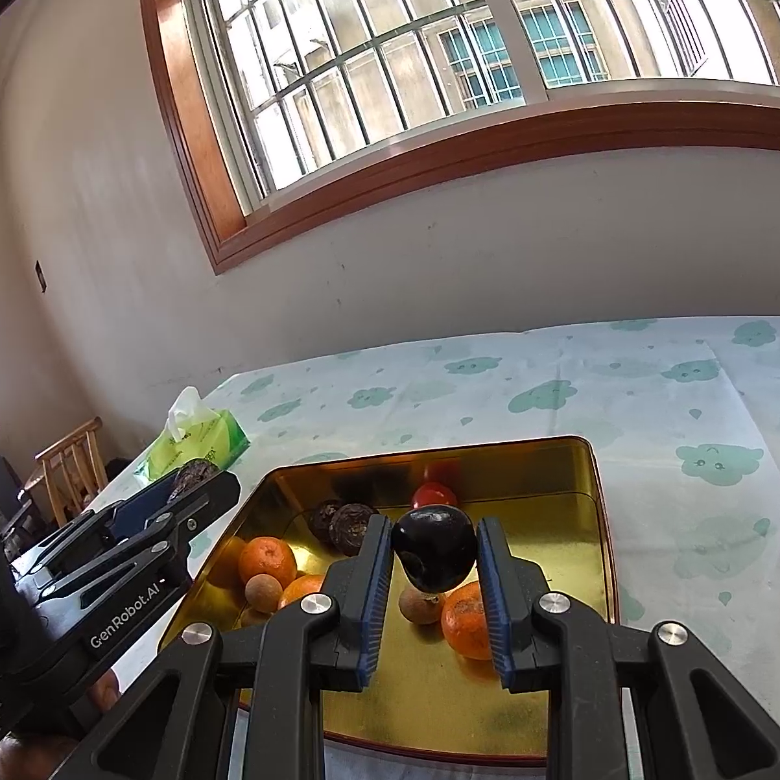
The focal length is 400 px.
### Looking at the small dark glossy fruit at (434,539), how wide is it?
0.023 metres

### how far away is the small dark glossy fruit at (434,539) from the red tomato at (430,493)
0.149 metres

